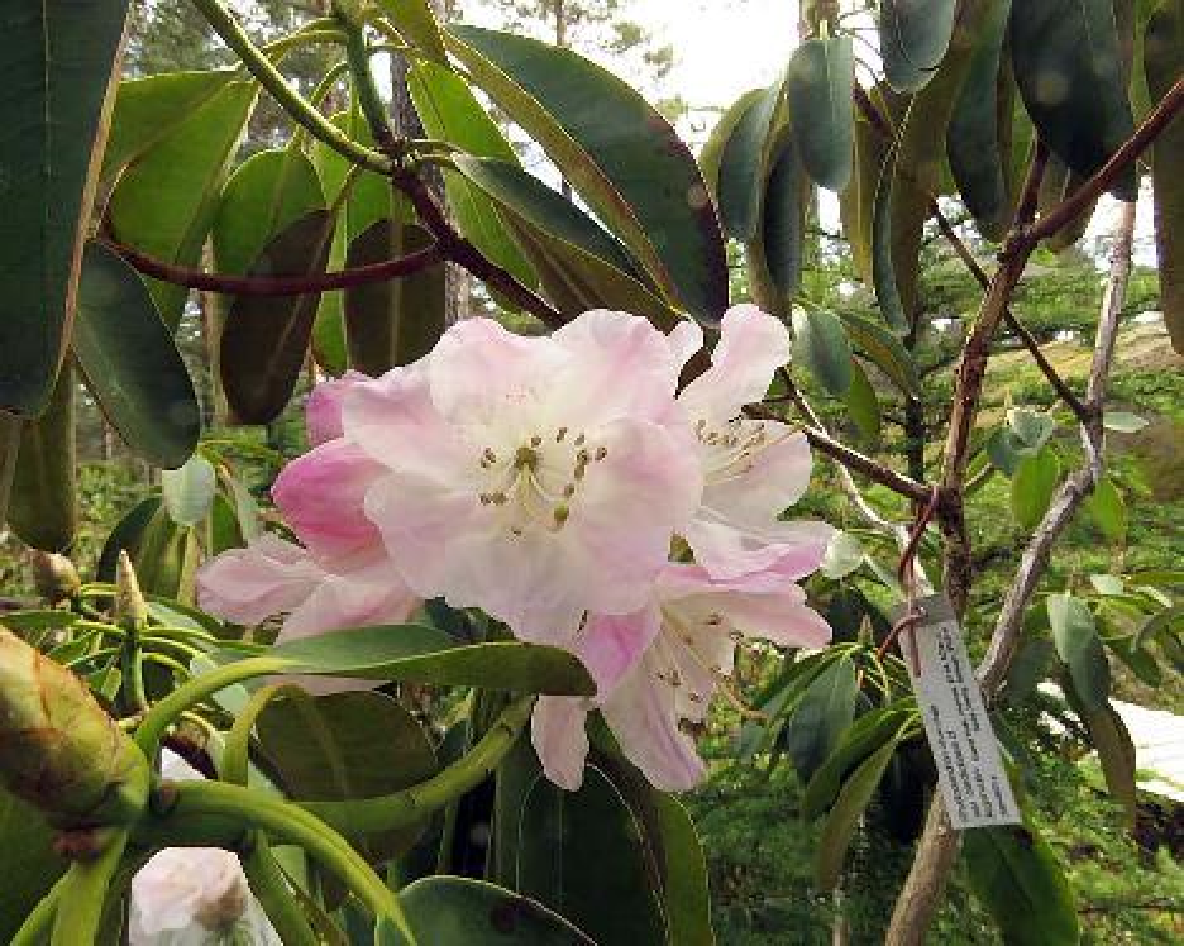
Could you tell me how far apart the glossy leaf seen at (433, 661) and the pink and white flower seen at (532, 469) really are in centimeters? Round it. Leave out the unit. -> 9
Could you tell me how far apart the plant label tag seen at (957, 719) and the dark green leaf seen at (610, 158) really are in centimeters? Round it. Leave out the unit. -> 32
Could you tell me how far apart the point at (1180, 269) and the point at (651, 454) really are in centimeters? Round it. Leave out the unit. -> 32
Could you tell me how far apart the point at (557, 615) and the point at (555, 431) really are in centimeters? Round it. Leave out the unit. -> 5
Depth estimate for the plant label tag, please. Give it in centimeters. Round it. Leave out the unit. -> 75
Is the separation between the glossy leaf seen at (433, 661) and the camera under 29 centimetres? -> no
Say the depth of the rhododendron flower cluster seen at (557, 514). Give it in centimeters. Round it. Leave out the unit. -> 44
